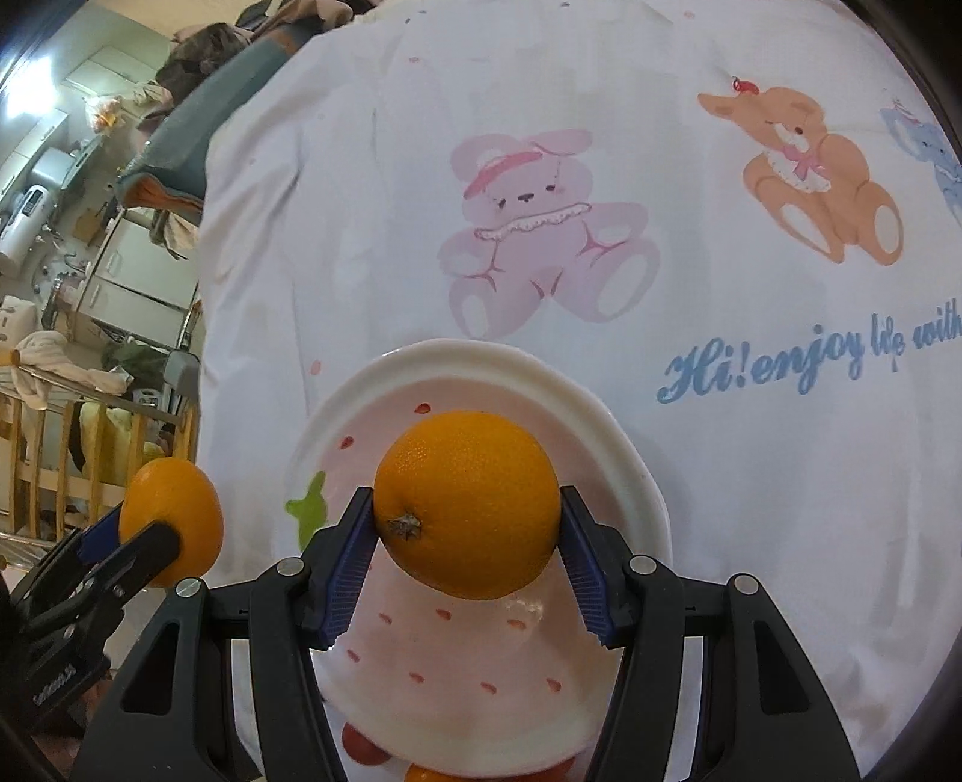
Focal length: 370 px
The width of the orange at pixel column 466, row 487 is 53 millimetres.
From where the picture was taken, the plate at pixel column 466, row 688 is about 134 millimetres away.
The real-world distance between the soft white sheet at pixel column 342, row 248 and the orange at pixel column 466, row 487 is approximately 207 millimetres.
